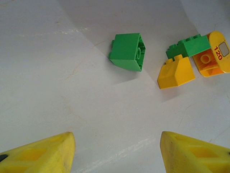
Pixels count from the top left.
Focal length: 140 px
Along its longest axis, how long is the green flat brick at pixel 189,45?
about 5.7 cm
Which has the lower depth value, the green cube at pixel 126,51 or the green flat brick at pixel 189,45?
the green cube
